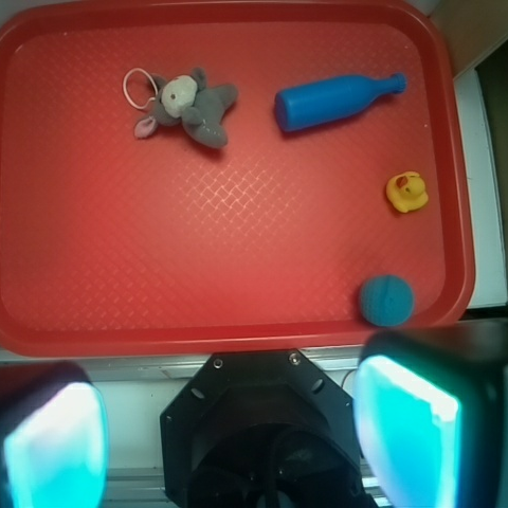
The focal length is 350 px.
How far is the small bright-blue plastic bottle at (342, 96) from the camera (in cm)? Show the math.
Real size ≈ 11.2 cm
Edges: (275, 113), (406, 81)
Size in the image = √((406 - 275)² + (113 - 81)²) = 135 px
Distance = focal length · real size / size in the image = 350 · 11.2 / 135 = 29.0 cm
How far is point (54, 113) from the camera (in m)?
0.289
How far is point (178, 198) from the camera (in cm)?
28.8
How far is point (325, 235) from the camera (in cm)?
29.0
